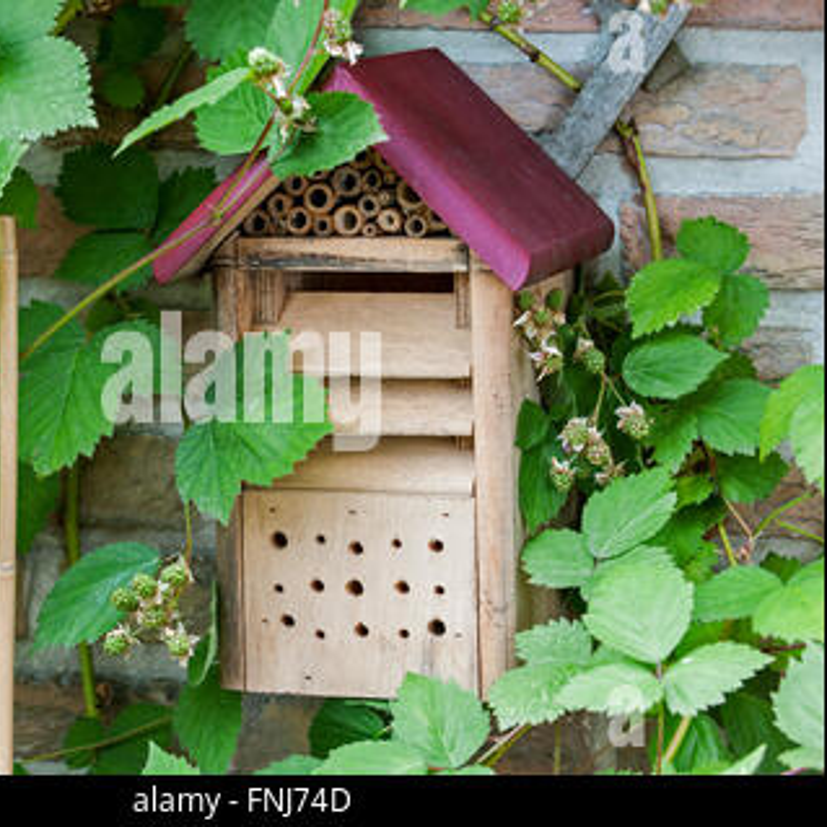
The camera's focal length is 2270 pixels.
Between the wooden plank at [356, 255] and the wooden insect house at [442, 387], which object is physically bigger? That would be the wooden insect house.
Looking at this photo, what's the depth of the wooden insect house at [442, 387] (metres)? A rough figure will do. Somewhere near 1.02 metres.
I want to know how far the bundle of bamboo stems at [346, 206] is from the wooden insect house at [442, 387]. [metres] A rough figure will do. They're about 0.09 metres apart.
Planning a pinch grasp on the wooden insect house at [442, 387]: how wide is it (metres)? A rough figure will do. Maybe 0.17 metres.
